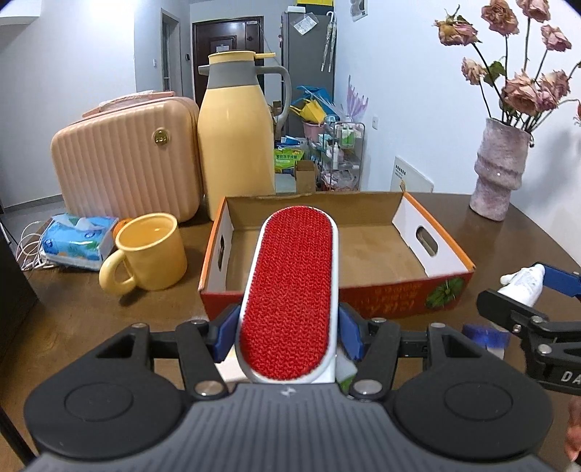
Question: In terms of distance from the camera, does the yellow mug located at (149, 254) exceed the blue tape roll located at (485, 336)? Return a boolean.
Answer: true

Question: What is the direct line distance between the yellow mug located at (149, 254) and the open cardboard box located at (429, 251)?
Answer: approximately 16.1 inches

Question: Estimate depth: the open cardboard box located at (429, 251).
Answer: approximately 15.3 inches

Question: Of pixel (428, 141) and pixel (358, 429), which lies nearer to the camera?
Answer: pixel (358, 429)

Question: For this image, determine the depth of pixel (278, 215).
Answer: approximately 7.5 inches

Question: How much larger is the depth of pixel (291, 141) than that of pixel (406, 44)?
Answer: approximately 66.7 inches

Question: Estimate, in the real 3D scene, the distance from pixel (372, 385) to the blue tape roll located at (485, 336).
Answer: approximately 10.4 inches

